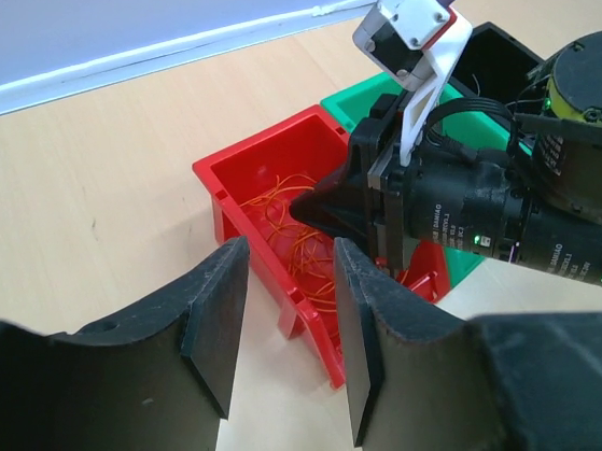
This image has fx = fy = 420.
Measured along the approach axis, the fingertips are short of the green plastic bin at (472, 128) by 0.206 m.
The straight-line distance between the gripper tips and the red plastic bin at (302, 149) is 0.213 m.
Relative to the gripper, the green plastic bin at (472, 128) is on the right.
